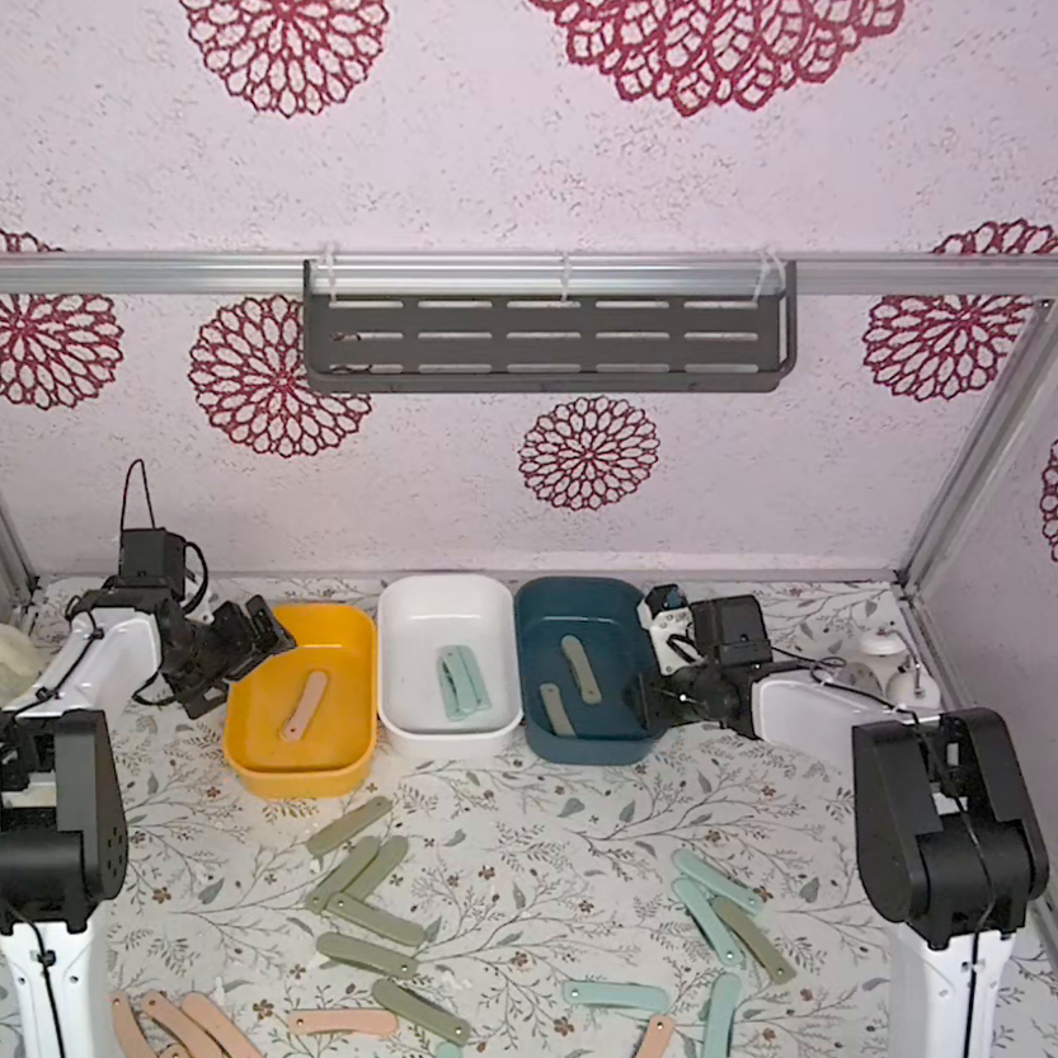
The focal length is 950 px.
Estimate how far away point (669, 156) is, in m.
0.877
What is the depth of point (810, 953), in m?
0.918
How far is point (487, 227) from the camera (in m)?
0.932
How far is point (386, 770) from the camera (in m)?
1.058
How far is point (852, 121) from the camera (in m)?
0.855
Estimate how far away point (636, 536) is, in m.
1.251
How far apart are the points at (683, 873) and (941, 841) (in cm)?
40.1
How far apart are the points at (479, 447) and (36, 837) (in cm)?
72.4
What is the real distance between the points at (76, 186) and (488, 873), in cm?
78.0
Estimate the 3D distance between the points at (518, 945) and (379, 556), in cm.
55.9
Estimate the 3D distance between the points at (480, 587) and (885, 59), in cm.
63.7
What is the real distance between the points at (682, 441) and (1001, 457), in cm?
36.5
